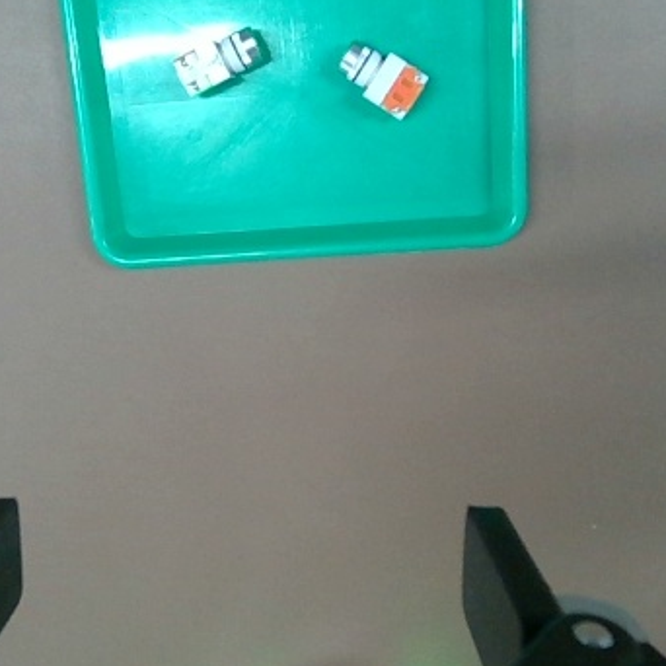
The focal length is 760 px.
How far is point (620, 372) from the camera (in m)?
0.62
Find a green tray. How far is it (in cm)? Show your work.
Location: (277, 164)
Edge pixels: (76, 98), (525, 66)
Apparent size = √((525 − 76)² + (98 − 66)²) = 450 px
True size ≈ 33.3 cm
Depth = focal length × true size ÷ apparent size = 760 × 33.3 ÷ 450 = 56.2 cm
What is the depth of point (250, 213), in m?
0.61
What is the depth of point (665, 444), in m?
0.63
